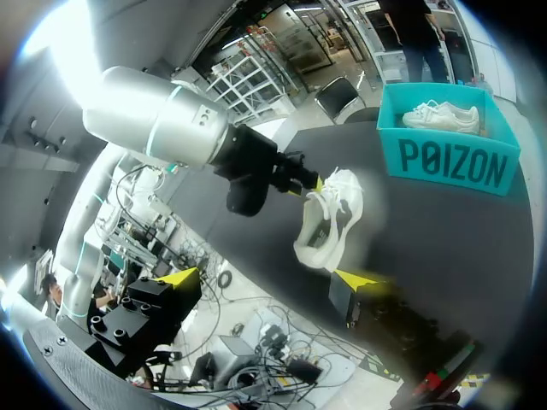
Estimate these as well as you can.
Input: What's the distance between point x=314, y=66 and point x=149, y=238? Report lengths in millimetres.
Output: 6281 millimetres
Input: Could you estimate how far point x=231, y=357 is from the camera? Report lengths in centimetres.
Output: 78.3 centimetres
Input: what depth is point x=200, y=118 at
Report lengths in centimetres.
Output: 17.1 centimetres
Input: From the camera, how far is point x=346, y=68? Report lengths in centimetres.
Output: 314.7 centimetres
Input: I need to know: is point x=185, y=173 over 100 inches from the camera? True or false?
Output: false
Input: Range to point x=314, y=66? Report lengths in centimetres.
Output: 409.5 centimetres
